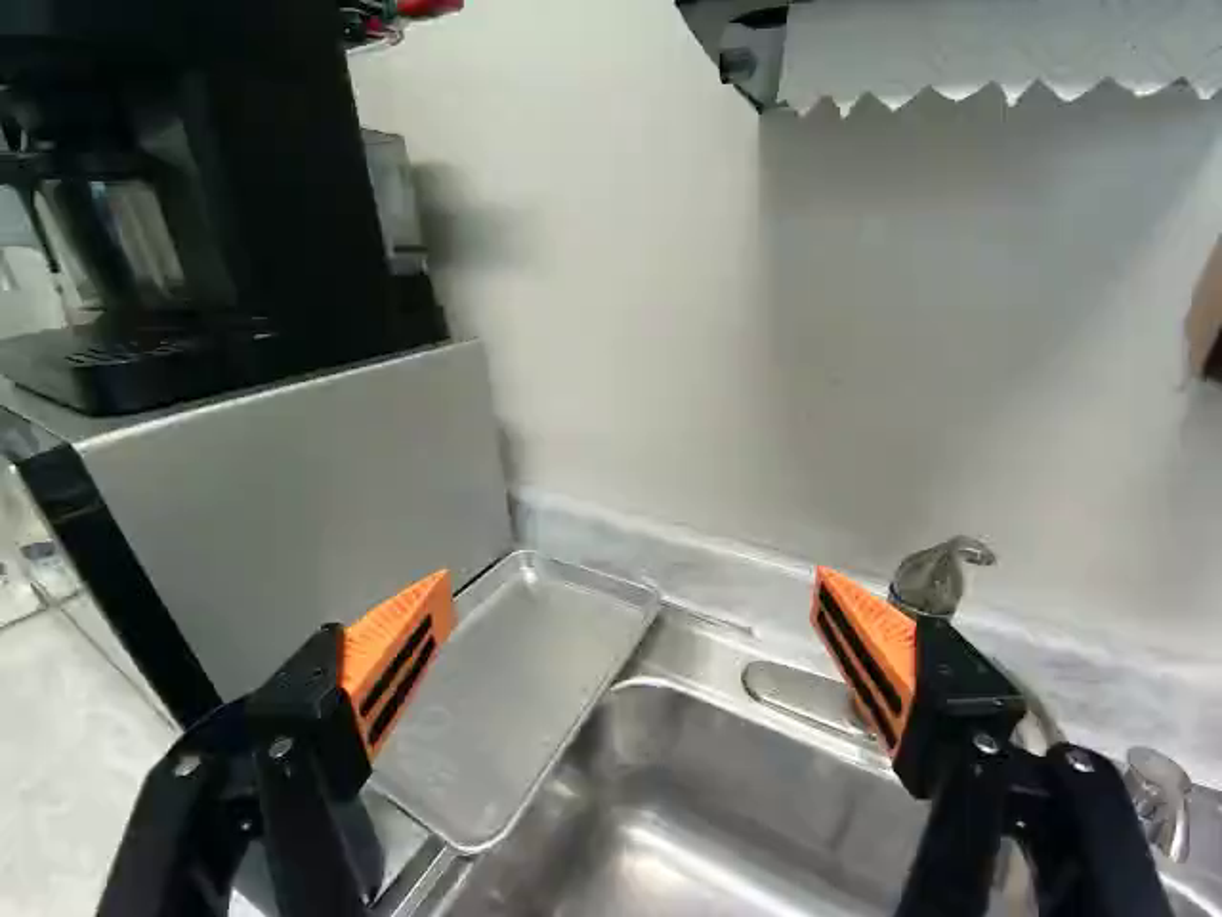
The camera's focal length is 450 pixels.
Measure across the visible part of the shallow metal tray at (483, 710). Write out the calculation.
Real size ≈ 31.5 cm
Edges: (411, 814), (585, 567)
Size in pixels = √((585 − 411)² + (814 − 567)²) = 302 px
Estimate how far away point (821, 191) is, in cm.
37.5
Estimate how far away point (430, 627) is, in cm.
16.3
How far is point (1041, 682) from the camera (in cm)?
42.3
